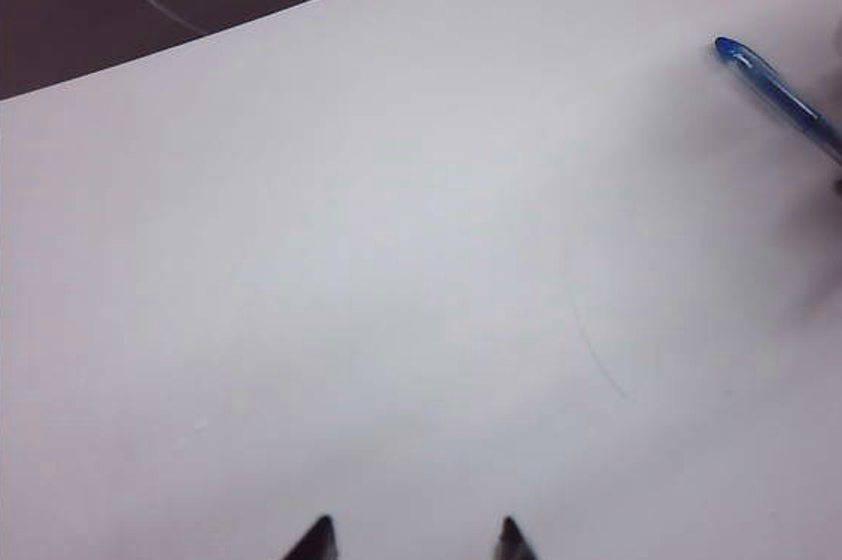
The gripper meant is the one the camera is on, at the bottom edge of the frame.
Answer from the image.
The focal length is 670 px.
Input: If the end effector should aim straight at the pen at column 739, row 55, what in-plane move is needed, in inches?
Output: The planar move that aligns the end effector with the pen at column 739, row 55 is 5.5 inches to the right and 0.3 inches up.
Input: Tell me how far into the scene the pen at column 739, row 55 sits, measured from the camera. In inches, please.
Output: The pen at column 739, row 55 sits 13.9 inches from the camera.
